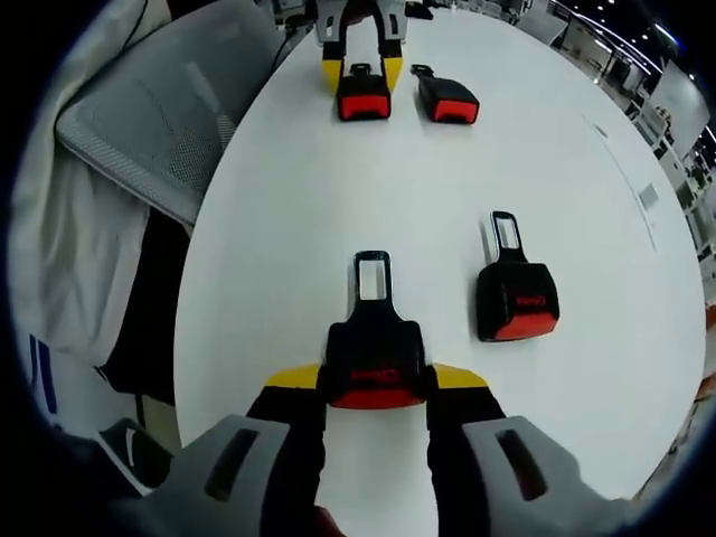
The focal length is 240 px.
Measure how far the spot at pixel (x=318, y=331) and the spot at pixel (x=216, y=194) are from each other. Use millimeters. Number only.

154

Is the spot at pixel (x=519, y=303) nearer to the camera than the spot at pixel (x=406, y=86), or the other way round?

spot at pixel (x=519, y=303)

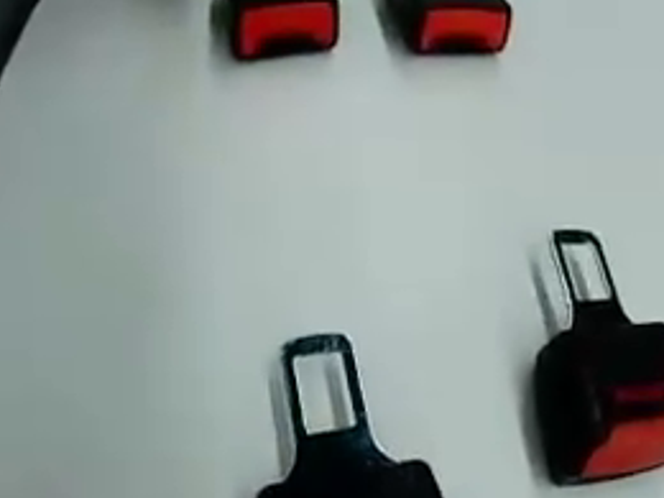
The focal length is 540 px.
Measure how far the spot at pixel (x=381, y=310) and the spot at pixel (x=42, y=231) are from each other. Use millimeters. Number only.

133

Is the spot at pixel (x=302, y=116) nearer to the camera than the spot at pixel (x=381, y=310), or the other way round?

spot at pixel (x=381, y=310)

